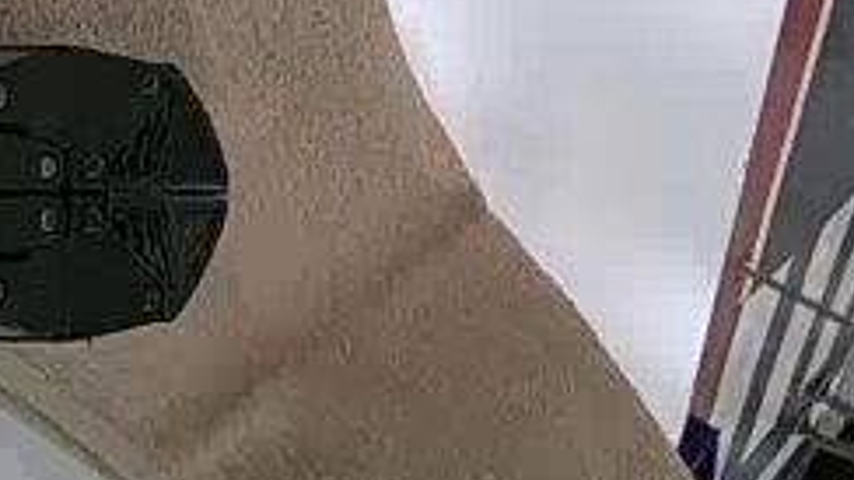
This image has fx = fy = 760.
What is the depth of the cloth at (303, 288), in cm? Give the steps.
Physical size ≈ 18.1 cm
Endpoints: (59, 433), (474, 187)
Size in the image = √((474 − 59)² + (433 − 187)²) = 482 px
Depth = focal length × physical size ÷ size in the image = 760 × 18.1 ÷ 482 = 28.5 cm
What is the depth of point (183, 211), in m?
0.174
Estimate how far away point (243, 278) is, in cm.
27.2
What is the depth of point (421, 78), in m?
0.311
